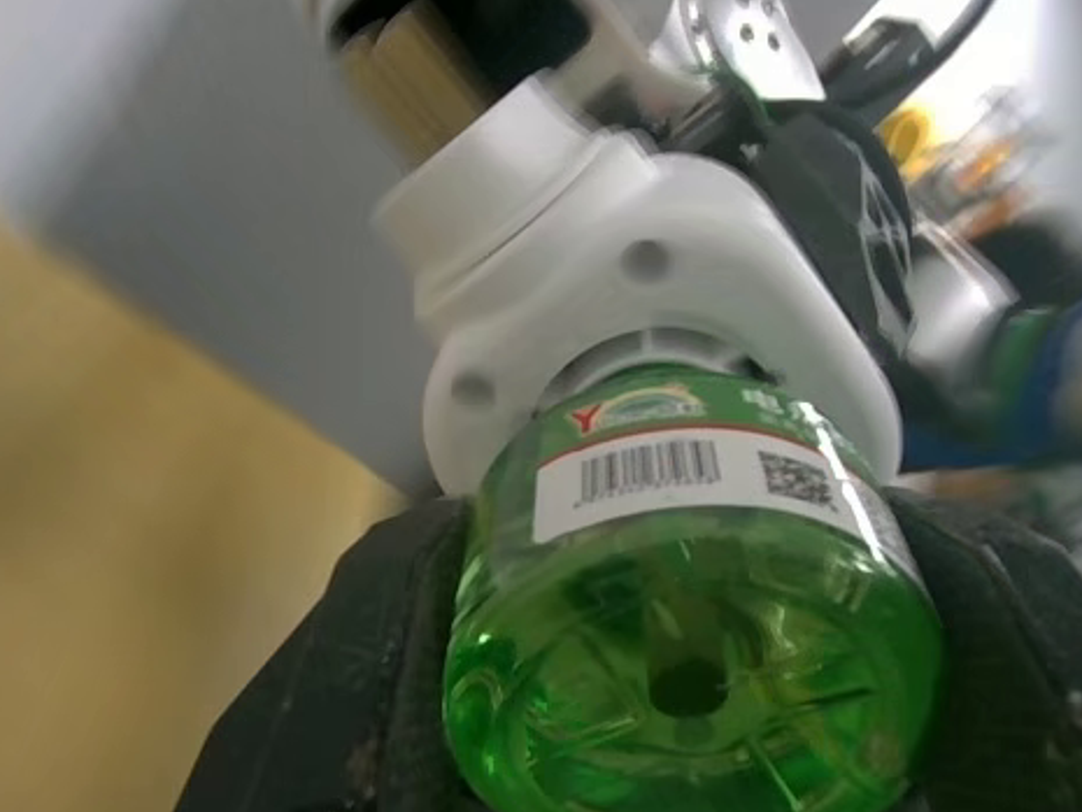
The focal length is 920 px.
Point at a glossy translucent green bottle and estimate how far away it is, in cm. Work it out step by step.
Location: (696, 661)
Opposite edges: (461, 583), (939, 669)
Size in pixels = sqrt((939 - 461)^2 + (669 - 583)^2) = 486 px
Actual size: about 4.1 cm
Distance = focal length * actual size / size in pixels = 920 * 4.1 / 486 = 7.8 cm
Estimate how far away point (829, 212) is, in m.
0.147
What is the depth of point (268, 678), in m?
0.067
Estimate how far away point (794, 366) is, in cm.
11.4
